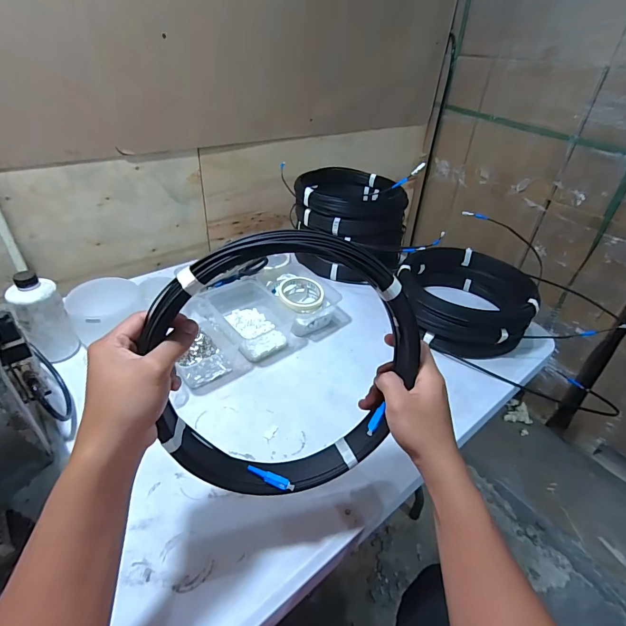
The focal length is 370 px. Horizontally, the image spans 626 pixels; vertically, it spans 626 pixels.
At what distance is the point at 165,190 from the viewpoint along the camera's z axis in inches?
37.98

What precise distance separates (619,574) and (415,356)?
1.21 m

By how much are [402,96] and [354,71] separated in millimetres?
243

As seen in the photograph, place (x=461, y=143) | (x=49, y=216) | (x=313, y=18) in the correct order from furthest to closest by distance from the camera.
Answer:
(x=461, y=143) → (x=313, y=18) → (x=49, y=216)

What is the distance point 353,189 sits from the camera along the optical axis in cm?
102.1

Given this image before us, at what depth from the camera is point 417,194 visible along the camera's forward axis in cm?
161.5

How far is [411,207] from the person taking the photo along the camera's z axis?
166.6cm

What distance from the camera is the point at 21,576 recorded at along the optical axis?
26.0 centimetres

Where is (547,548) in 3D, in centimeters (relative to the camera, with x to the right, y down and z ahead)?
(70.6, 70.9, 111.4)

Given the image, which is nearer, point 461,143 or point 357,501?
point 357,501

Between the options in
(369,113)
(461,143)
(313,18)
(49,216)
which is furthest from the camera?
(461,143)

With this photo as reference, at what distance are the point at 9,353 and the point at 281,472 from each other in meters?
0.39

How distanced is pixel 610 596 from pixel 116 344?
140.8 cm

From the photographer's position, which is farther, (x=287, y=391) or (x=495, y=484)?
(x=495, y=484)

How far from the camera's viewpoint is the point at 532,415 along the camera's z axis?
5.031 ft

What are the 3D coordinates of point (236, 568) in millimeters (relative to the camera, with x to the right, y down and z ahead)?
(-87, 293, 425)

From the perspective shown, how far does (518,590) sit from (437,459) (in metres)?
0.11

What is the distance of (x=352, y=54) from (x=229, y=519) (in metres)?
1.23

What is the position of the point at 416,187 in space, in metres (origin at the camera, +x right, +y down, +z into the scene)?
(0.448, -0.545, 1.608)

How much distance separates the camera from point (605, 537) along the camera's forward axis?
112.8 cm

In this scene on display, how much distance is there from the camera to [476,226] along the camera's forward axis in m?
1.47

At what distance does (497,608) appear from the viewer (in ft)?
1.00

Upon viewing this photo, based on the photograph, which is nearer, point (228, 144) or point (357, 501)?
point (357, 501)
